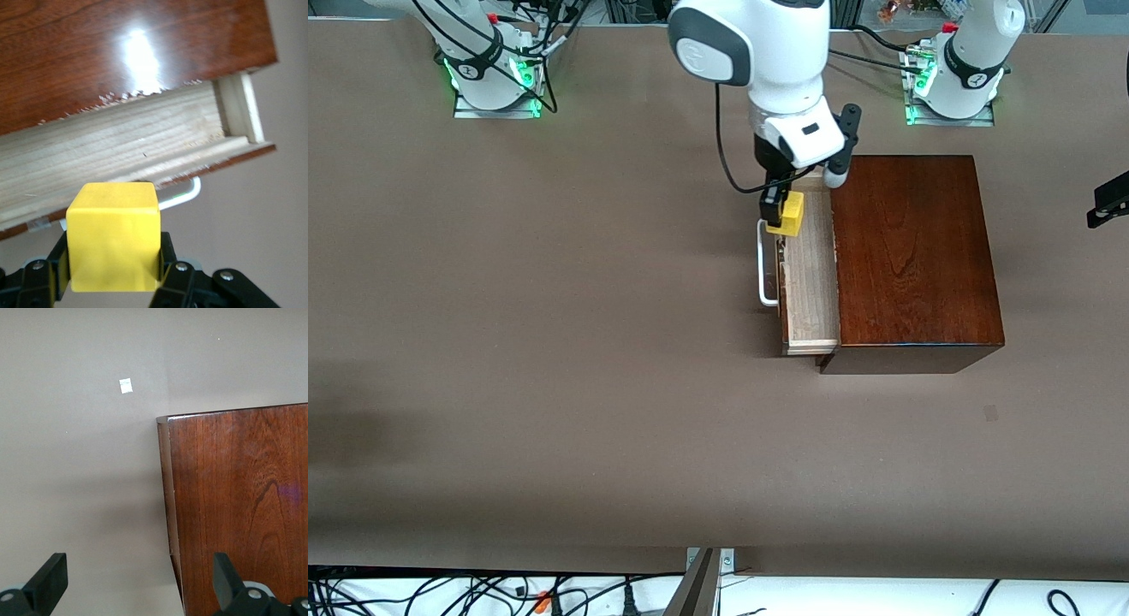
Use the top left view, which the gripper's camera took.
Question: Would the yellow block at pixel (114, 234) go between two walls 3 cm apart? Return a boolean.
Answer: False

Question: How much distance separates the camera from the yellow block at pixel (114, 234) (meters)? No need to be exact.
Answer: 0.13 m.

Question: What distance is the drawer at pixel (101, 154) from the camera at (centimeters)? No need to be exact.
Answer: 31 cm.

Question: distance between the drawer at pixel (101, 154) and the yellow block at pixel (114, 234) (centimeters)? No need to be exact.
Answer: 18 cm.

